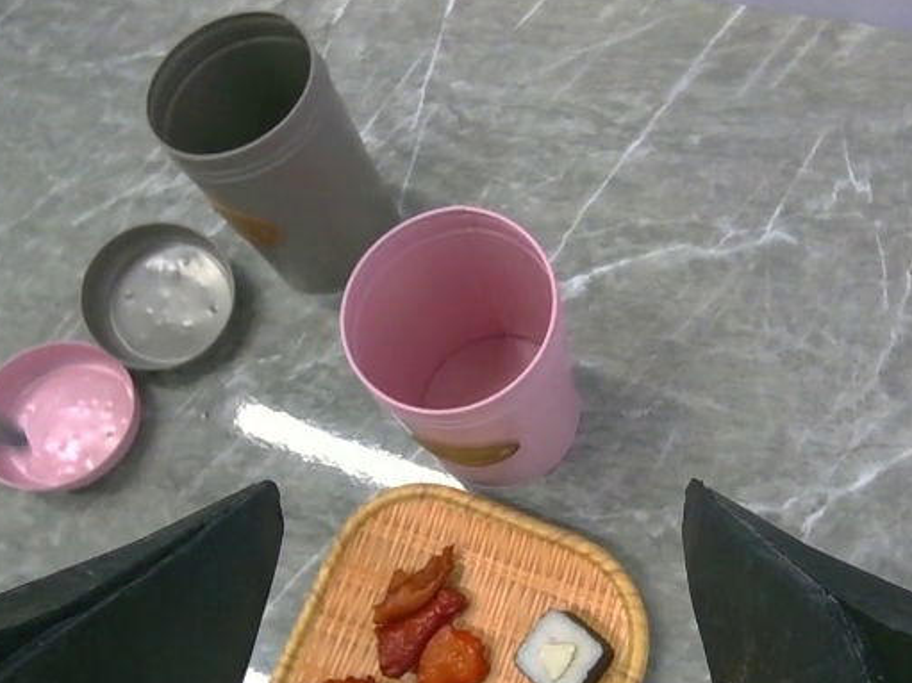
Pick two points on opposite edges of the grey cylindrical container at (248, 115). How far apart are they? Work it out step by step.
Physical size ≈ 10.0 cm
Edge pixels: (213, 206), (339, 98)
Size in the image = √((339 - 213)² + (206 - 98)²) = 166 px
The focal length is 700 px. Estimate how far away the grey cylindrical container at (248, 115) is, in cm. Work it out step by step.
Distance from the camera = focal length · physical size / size in the image = 700 · 10.0 / 166 = 42.2 cm
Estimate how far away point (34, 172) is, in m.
0.611
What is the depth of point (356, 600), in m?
0.430
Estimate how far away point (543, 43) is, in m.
0.566
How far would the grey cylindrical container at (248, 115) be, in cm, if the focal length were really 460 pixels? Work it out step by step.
Distance from the camera = focal length · physical size / size in the image = 460 · 10.0 / 166 = 27.7 cm
